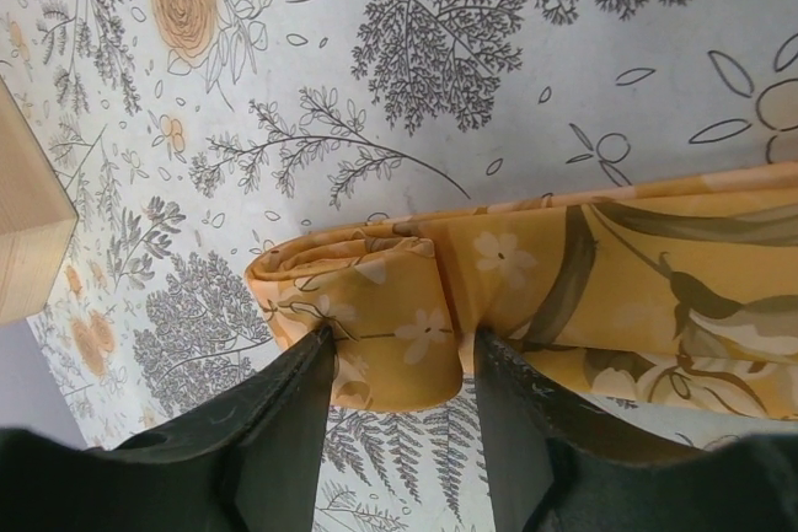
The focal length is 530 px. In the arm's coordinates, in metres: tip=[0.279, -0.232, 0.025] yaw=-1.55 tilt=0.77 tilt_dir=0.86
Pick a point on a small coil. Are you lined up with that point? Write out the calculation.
Small coil: at (379, 302)
Where the gripper would land if lowered vertically: (403, 343)
Gap right in the image ≈ -0.002 m
Gap up in the image ≈ 0.015 m
Image right, in the arm's axes = (cos(yaw), sin(yaw)) = (cos(-1.55), sin(-1.55)) = (0.021, -1.000)
Image up, in the arm's axes = (-sin(yaw), cos(yaw)) = (1.000, 0.021)
Move = gap right * image right + gap up * image up = -0.002 * (0.021, -1.000) + 0.015 * (1.000, 0.021) = (0.015, 0.002) m
New position = tip + move = (0.279, -0.232) + (0.015, 0.002) = (0.294, -0.230) m
Length of the move = sqrt(0.015^2 + 0.002^2) = 0.015 m
Lined up (within 0.02 m)? 0.015 < 0.02, so yes
